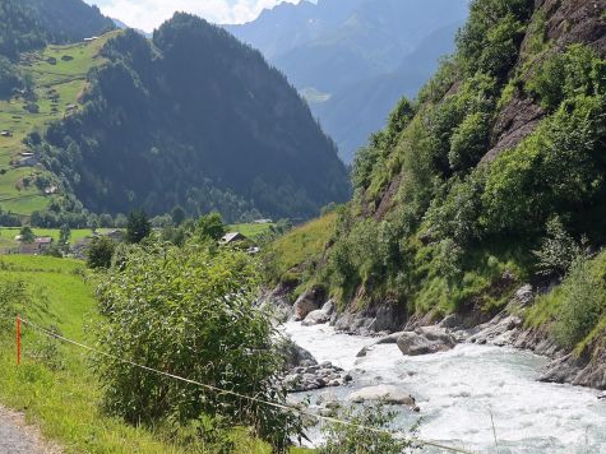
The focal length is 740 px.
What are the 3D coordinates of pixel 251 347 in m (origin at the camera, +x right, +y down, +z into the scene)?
(-1.06, 2.59, 16.02)

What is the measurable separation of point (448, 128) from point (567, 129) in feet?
67.6

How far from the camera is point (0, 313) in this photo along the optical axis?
3322 centimetres

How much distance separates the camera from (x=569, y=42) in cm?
6558

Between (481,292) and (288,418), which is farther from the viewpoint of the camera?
(481,292)

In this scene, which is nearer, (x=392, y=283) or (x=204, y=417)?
(x=204, y=417)

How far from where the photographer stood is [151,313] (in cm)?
1611

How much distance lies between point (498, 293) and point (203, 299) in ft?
136

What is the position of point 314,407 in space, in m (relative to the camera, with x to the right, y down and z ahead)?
(0.58, 8.03, 33.01)

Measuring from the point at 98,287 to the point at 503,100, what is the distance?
59.8 m

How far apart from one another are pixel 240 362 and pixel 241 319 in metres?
0.91

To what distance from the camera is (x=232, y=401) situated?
1562 centimetres

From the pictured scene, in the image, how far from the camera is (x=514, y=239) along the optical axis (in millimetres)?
56603

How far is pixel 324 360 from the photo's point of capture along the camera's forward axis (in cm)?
5337

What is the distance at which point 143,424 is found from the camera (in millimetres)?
15701

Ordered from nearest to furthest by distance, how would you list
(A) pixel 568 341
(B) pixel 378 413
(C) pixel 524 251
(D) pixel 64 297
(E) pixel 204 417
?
(E) pixel 204 417 → (B) pixel 378 413 → (A) pixel 568 341 → (C) pixel 524 251 → (D) pixel 64 297

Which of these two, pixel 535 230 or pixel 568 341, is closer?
pixel 568 341

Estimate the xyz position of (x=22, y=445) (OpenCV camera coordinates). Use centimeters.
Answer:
(-530, 416, 1461)

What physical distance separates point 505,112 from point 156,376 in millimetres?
59398

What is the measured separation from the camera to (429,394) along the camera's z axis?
118 ft

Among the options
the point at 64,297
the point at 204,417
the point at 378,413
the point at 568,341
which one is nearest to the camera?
the point at 204,417

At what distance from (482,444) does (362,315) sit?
4574 cm

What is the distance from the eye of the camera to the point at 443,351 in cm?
4853
